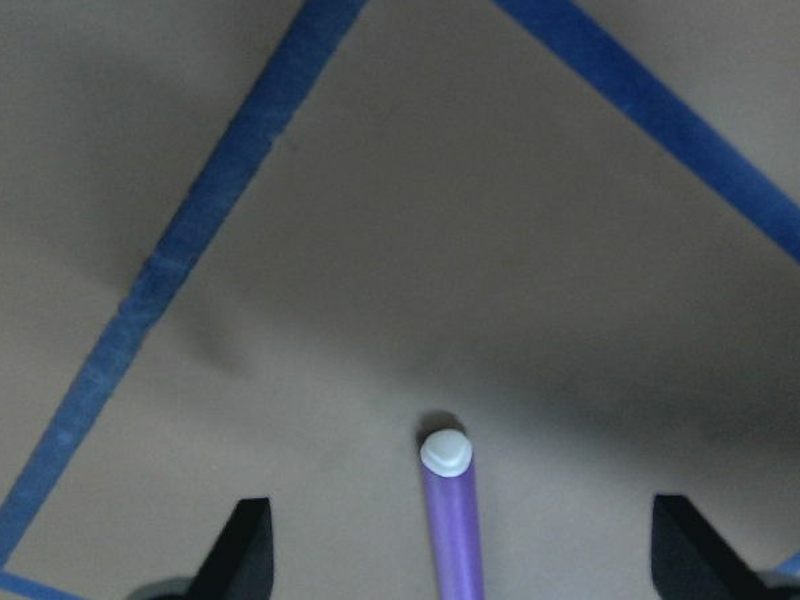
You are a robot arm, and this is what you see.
**Aligning with the pen at x=450, y=527. Lateral correction? Vertical correction?**
Left: 0.2 centimetres / down: 2.3 centimetres

**Please tell me the depth of the pen at x=450, y=527 as seen from the camera.**
About 19.5 centimetres

